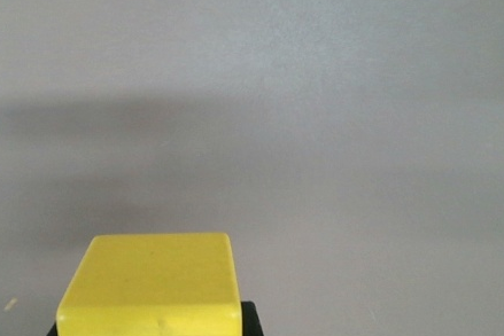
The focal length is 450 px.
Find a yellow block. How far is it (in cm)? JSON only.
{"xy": [148, 320], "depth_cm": 11.9}
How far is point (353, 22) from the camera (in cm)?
32.7
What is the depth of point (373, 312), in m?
0.368
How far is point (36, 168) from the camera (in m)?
0.360
